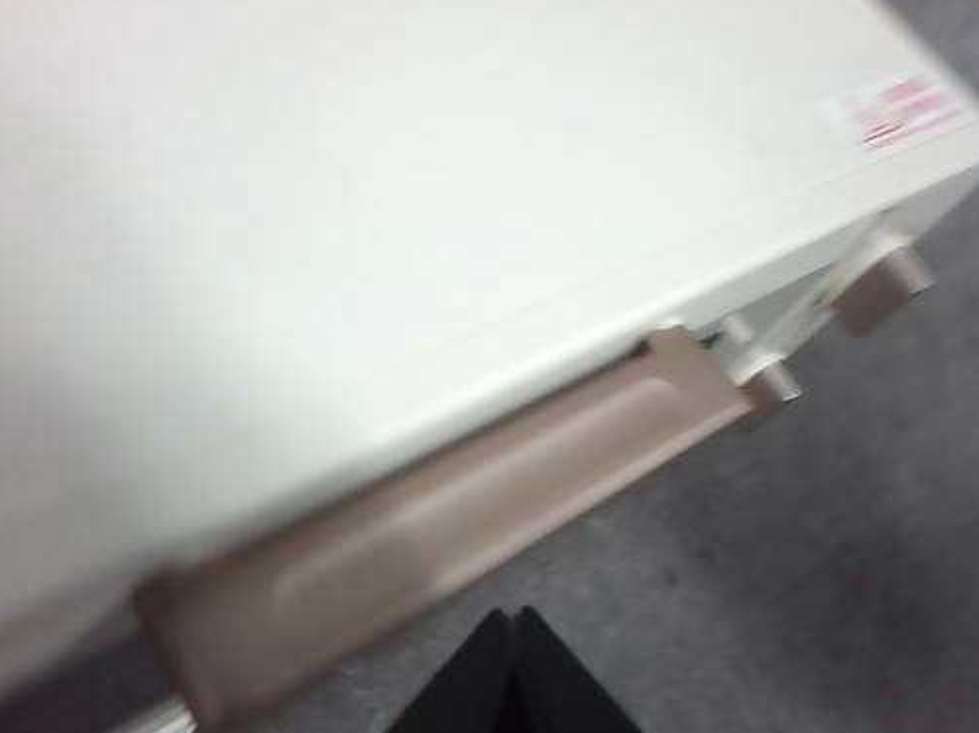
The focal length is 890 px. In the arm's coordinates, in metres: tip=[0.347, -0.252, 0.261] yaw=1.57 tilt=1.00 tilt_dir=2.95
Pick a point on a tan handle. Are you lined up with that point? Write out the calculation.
Tan handle: at (443, 515)
Spot straight below the gripper: (480, 686)
Error right in the image ≈ -0.005 m
Error up in the image ≈ 0.036 m
Image right, in the arm's axes = (cos(yaw), sin(yaw)) = (cos(1.57), sin(1.57)) = (0.001, 1.000)
Image up, in the arm's axes = (-sin(yaw), cos(yaw)) = (-1.000, 0.001)
Move = error right * image right + error up * image up = -0.005 * (0.001, 1.000) + 0.036 * (-1.000, 0.001) = (-0.036, -0.005) m
Goal = tip + move = (0.347, -0.252) + (-0.036, -0.005) = (0.311, -0.257) m
Distance to move = sqrt((-0.036)^2 + (-0.005)^2) = 0.036 m
Lined up (within 0.02 m)? 0.036 >= 0.02, so no
